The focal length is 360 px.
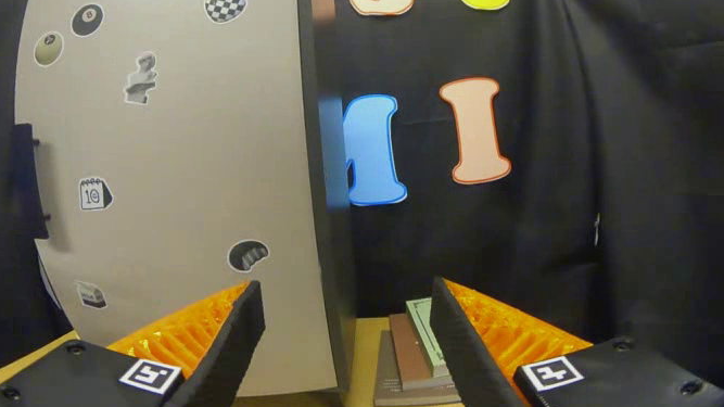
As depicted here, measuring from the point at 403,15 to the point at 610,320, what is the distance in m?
1.02

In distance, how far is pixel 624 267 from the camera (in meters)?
0.64

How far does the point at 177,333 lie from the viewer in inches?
4.02

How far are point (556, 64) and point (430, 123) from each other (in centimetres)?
36.7

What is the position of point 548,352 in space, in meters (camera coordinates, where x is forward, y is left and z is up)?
(0.092, -0.060, -0.058)

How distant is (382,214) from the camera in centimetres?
83.7

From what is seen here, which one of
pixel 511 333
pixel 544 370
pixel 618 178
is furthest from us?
pixel 618 178

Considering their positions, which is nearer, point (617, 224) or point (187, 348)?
point (187, 348)

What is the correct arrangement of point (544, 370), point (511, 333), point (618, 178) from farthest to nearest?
point (618, 178) → point (511, 333) → point (544, 370)

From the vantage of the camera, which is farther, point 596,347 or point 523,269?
point 523,269

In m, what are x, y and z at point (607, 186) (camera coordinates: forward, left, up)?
(0.669, -0.574, 0.015)

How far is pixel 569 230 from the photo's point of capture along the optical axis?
29.35 inches

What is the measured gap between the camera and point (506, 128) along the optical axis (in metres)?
0.77

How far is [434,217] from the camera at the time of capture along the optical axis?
0.83 m

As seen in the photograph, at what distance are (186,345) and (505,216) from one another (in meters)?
0.82

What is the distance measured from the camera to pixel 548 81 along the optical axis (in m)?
0.70

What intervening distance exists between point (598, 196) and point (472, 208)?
32.3 centimetres

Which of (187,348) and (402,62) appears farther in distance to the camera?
(402,62)

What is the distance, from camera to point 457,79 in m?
0.76

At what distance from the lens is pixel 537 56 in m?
0.71

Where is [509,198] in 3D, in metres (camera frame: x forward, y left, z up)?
(0.800, -0.361, 0.003)

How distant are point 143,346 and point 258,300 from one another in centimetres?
6.5

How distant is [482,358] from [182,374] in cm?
8.8
